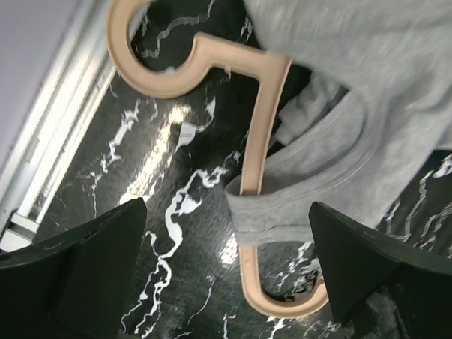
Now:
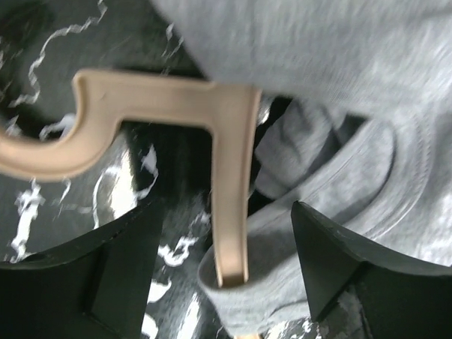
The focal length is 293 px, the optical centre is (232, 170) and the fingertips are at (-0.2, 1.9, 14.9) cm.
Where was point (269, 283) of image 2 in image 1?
[274, 198]
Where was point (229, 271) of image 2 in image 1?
[248, 186]
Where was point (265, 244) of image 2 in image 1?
[274, 181]
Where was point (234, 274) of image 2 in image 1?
[251, 189]
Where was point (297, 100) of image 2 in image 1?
[310, 83]
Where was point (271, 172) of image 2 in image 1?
[287, 126]
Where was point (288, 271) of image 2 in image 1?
[288, 195]
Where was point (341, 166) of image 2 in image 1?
[330, 124]
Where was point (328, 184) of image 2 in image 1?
[321, 138]
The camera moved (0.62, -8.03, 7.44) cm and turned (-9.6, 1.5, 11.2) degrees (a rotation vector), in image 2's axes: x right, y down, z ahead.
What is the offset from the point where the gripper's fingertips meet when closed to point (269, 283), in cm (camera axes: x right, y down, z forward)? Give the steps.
Same point in image 1: (274, 198)
Lens distortion: small
Corrected for the turn = (274, 198) rotated by (9.6, -1.5, -11.2) degrees = (266, 141)
Parallax in y = 141 − 283 = -142 px
Pixels from centre = 141 − 170 = -29 px
Depth = (focal length × move down − pixels from centre × move ahead) / parallax = (293 × (-8.03) − (-29) × 7.44) / (-142) = (-2352.79 − (-215.76)) / (-142) = -2137.03 / (-142) = 15.0 cm
Right of the camera = (x − centre x) × depth / focal length = (269 − 232) × 15.0 / 293 = 1.9 cm
Down from the camera = (y − centre y) × depth / focal length = (283 − 170) × 15.0 / 293 = 5.8 cm
Offset = (right, down, depth) − fingertips = (1.9, 5.8, 15.0) − (-0.2, 1.9, 14.9) = (2.1, 3.9, 0.1) cm
Between the fingers? no
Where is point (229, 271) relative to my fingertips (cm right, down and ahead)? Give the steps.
Same point in image 1: (248, 186)
Lens distortion: small
Corrected for the turn = (248, 186) rotated by (9.6, -1.5, -11.2) degrees = (238, 134)
Parallax in y = 134 − 271 = -137 px
Pixels from centre = 134 − 170 = -36 px
Depth = (focal length × move down − pixels from centre × move ahead) / parallax = (293 × (-8.03) − (-36) × 7.44) / (-137) = (-2352.79 − (-267.84)) / (-137) = -2084.95 / (-137) = 15.2 cm
Right of the camera = (x − centre x) × depth / focal length = (229 − 232) × 15.2 / 293 = -0.2 cm
Down from the camera = (y − centre y) × depth / focal length = (271 − 170) × 15.2 / 293 = 5.2 cm
Offset = (right, down, depth) − fingertips = (-0.2, 5.2, 15.2) − (-0.2, 1.9, 14.9) = (0.0, 3.3, 0.3) cm
Between the fingers? no
